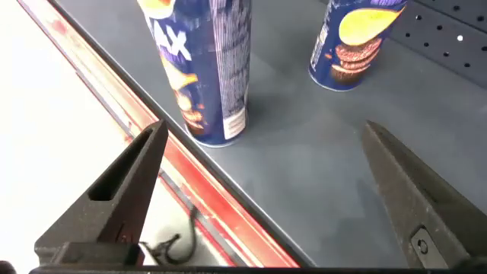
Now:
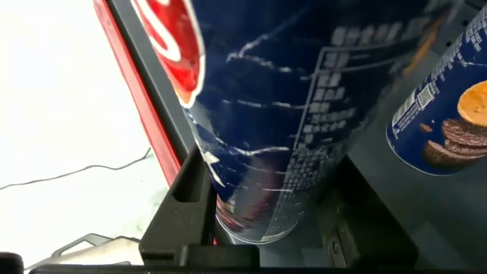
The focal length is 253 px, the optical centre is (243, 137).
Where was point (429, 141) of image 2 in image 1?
[332, 65]
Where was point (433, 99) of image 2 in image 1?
[327, 35]
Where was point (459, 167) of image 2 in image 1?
[356, 81]
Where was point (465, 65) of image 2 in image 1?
[336, 7]
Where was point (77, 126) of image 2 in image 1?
[23, 149]
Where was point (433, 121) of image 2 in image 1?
[330, 50]
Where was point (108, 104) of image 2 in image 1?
[53, 119]
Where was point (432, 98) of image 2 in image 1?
[326, 34]
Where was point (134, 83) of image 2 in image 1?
[100, 70]
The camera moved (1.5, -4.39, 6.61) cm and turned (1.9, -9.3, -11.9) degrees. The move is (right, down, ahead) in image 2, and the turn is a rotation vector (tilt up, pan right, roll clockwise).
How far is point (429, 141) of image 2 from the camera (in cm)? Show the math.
Same point in image 1: (332, 65)
Lens distortion: small
With the camera's turn undone = (332, 65) rotated by (-1.9, 9.3, 11.9) degrees = (394, 94)
Parallax in y = 94 − 141 = -47 px
Pixels from centre = 94 − 137 = -43 px
Depth = (focal length × move down − pixels from centre × move ahead) ÷ parallax = (253 × (-4.39) − (-43) × 6.61) ÷ (-47) = (-1110.67 − (-284.23)) ÷ (-47) = -826.44 ÷ (-47) = 17.6 cm
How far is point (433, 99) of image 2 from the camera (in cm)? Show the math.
Same point in image 1: (327, 35)
Lens distortion: small
With the camera's turn undone = (327, 35) rotated by (-1.9, 9.3, 11.9) degrees = (394, 62)
Parallax in x = 394 − 433 = -39 px
Pixels from centre = 394 − 243 = 151 px
Depth = (focal length × move right − pixels from centre × move ahead) ÷ parallax = (253 × 1.5 − 151 × 6.61) ÷ (-39) = (379.5 − 998.11) ÷ (-39) = -618.61 ÷ (-39) = 15.9 cm
